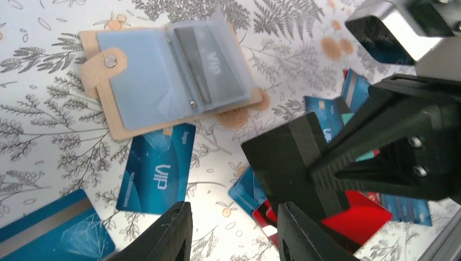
Input: Which side of the red-circled card at 265,217, left or right in the camera view, faces away from the blue card at 154,182? Return JSON.
Output: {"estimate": "right"}
Input: To keep the red-circled card at 265,217 from colliding with the blue card at 154,182, which sideways direction in the image should it not be moved, left or right? Return JSON.
Output: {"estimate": "left"}
